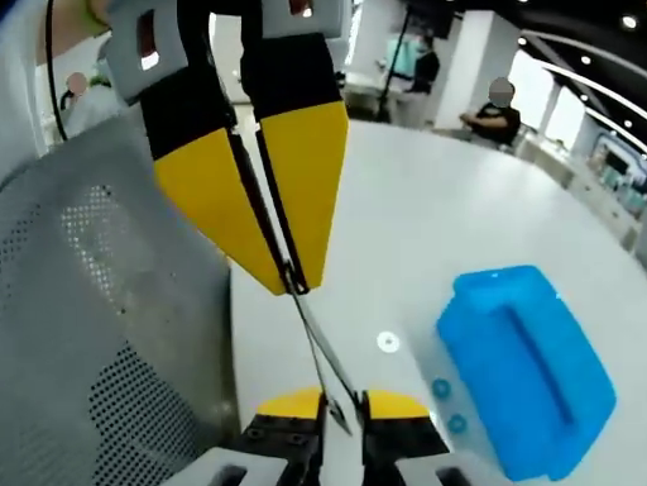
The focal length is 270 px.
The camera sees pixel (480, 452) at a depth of 4.7 inches.
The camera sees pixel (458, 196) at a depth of 16.3 inches.
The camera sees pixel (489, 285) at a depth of 7.6 inches.
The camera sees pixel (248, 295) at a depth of 8.2 inches.
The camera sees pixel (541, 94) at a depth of 127.4 inches.
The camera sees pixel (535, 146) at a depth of 90.6 inches.
